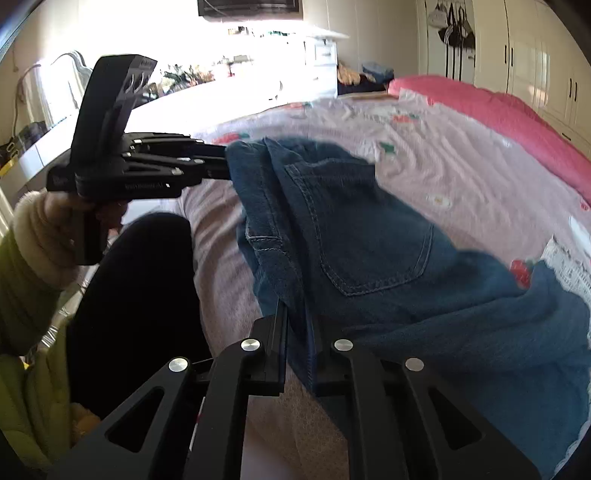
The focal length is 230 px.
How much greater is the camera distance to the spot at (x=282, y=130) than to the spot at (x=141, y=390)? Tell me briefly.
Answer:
Something like 0.368 m.
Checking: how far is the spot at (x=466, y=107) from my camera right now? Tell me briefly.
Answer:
Estimated at 0.508 m.
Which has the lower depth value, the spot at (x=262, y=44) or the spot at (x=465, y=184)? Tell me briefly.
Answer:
The spot at (x=465, y=184).
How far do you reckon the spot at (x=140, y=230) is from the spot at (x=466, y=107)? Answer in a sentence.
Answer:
That's roughly 0.902 m.
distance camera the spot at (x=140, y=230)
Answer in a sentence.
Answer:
It's 0.247 m away.
